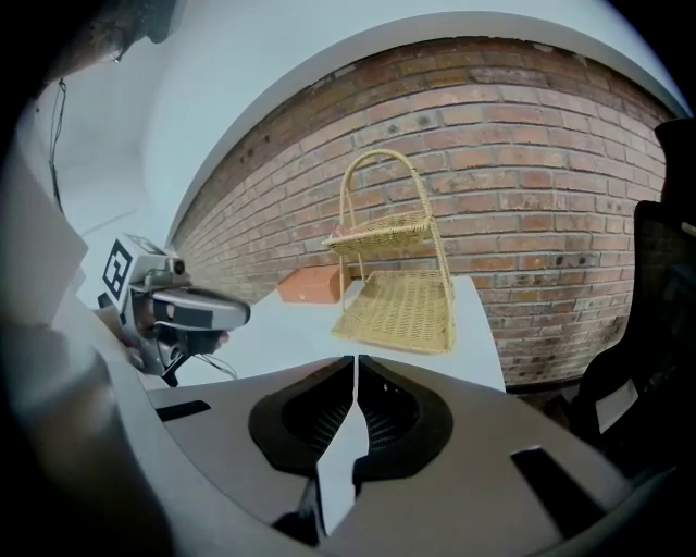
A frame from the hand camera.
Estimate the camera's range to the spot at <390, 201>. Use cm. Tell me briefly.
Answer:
Roughly 44.7 centimeters from the viewpoint.
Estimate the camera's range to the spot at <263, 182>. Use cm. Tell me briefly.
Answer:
Roughly 58.1 centimeters from the viewpoint.
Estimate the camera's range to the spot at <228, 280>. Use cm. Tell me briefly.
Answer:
Roughly 110.4 centimeters from the viewpoint.
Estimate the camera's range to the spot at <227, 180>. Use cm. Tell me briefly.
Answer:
Roughly 65.2 centimeters from the viewpoint.
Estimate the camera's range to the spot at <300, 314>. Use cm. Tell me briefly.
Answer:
Roughly 48.9 centimeters from the viewpoint.
